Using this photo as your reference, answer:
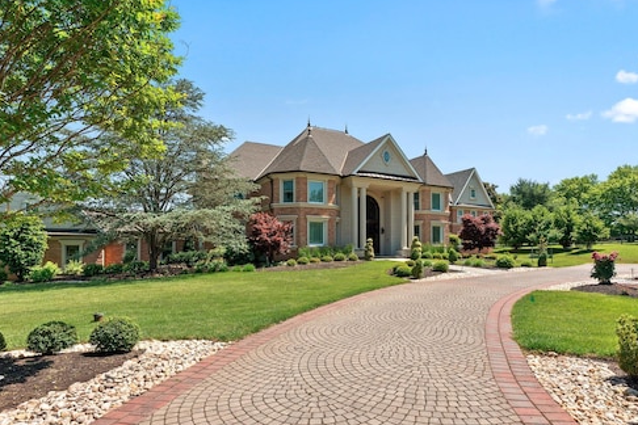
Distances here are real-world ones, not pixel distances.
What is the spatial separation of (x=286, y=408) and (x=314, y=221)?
20.5m

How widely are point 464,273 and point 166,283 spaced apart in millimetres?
14757

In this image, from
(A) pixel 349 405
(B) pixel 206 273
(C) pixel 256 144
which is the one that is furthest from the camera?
(C) pixel 256 144

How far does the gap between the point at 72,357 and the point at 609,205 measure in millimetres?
72715

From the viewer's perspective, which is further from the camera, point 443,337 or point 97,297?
point 97,297

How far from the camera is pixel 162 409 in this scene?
4295 mm

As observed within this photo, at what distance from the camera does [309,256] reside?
75.6 feet

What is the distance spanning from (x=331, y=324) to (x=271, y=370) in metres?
2.94

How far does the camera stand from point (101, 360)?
5.90 metres

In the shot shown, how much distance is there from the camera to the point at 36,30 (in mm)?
4401

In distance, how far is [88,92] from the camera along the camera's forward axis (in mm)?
5146

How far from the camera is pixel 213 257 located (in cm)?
2188

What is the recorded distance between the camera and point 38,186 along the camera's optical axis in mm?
4531

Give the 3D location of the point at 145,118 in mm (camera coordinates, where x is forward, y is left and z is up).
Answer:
(5494, 2641, 1433)

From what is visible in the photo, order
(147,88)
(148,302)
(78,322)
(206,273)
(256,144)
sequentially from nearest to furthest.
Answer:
(147,88)
(78,322)
(148,302)
(206,273)
(256,144)

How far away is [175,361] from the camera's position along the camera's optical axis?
19.6ft

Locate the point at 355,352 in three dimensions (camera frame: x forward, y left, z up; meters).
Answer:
(6.23, -0.63, -2.42)

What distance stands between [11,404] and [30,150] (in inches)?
132

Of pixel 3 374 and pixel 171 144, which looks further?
pixel 171 144

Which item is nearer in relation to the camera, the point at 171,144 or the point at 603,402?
the point at 603,402

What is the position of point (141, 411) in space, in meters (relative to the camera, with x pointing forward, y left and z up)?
(4.26, 2.06, -2.31)

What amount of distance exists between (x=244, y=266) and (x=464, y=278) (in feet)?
37.7

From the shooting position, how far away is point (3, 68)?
4.67 metres
